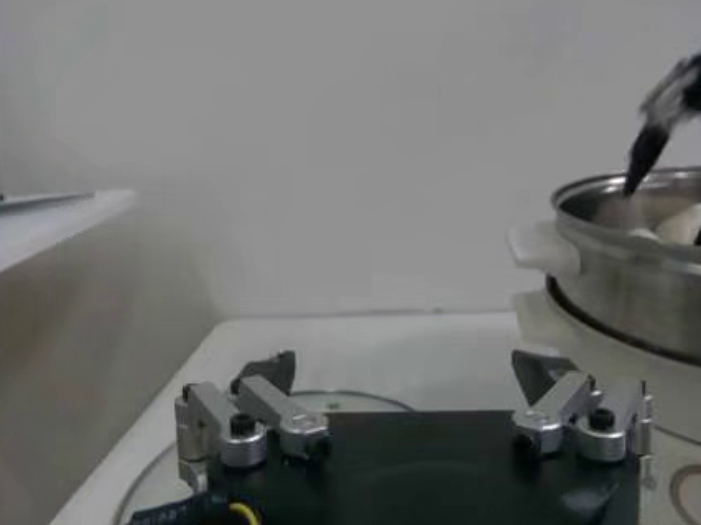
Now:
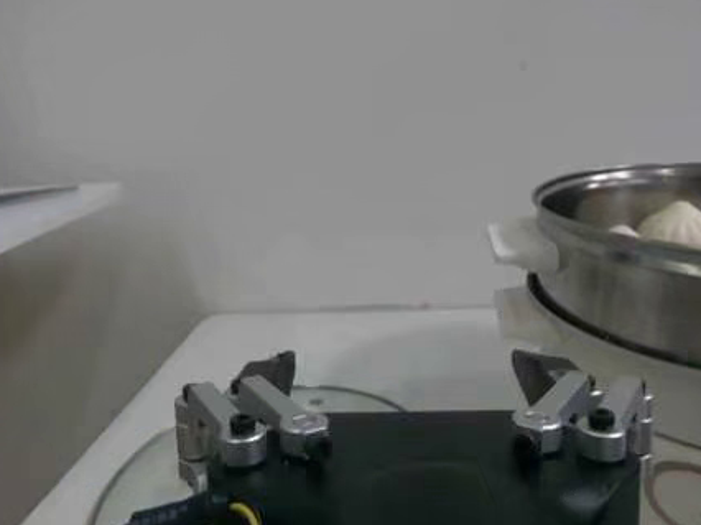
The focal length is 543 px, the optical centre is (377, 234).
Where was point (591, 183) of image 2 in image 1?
[609, 186]
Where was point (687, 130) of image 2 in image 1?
out of view
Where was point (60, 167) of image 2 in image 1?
[75, 173]
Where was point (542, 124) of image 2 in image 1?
[555, 126]
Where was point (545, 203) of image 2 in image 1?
[564, 206]
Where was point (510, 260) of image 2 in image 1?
[530, 264]
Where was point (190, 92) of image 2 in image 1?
[203, 98]
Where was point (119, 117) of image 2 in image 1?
[133, 124]
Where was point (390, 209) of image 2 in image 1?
[403, 213]
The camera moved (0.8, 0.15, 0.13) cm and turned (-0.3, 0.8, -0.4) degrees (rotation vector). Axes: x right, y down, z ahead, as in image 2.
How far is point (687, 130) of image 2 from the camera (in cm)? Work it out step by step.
In image 1: out of view, so can't triangulate
Depth by eye: about 68.2 cm
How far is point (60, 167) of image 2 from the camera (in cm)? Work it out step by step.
In image 1: (75, 173)
Lens distortion: small
Without the rotation = (75, 173) rotated by (0.3, -0.8, 0.4) degrees = (65, 167)
Shift in x = 65 - 60 = 5 px, too small to triangulate
Depth by eye: about 74.9 cm
